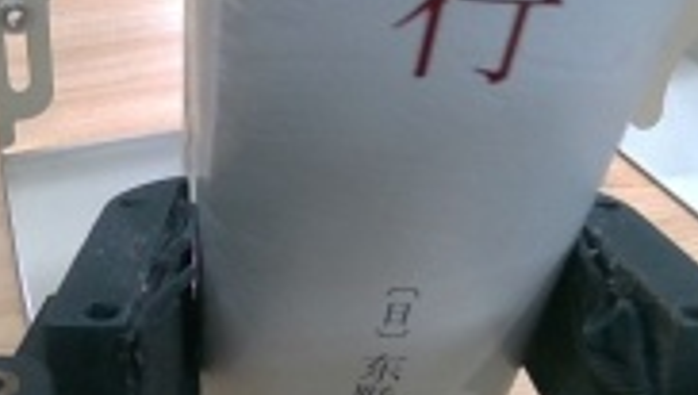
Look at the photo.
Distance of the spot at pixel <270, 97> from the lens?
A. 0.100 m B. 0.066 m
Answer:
B
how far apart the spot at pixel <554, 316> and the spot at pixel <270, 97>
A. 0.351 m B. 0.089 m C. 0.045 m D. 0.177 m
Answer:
C
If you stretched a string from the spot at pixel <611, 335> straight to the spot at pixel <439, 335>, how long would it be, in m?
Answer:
0.017 m
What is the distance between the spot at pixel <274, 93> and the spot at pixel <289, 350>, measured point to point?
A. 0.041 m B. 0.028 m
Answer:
B
